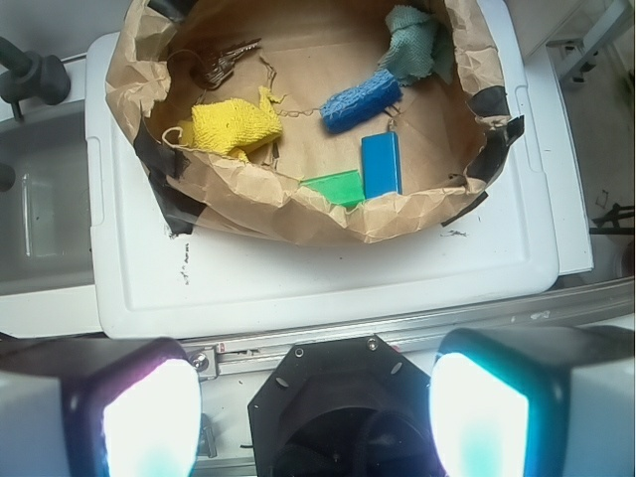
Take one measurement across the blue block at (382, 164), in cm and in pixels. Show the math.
Physical size ≈ 3.0 cm
Edges: (363, 166), (399, 163)
Apparent size = √((399 − 363)² + (166 − 163)²) = 36 px
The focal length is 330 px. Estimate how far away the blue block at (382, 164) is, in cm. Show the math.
Distance = focal length × physical size / apparent size = 330 × 3.0 / 36 = 27.5 cm
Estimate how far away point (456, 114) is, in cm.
28.0
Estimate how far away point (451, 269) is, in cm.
27.1
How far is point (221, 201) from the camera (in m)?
0.180
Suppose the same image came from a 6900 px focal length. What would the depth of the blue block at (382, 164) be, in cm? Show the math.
Distance = focal length × physical size / apparent size = 6900 × 3.0 / 36 = 575.0 cm
